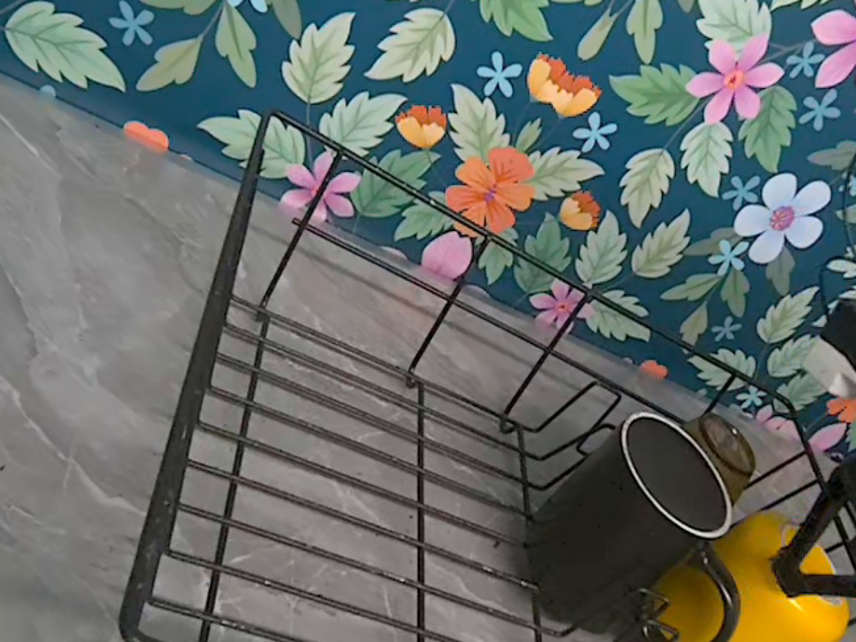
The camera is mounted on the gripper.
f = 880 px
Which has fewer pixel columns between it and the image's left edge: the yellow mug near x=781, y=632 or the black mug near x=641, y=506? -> the black mug
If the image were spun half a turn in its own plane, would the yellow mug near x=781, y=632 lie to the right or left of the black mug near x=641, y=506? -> left
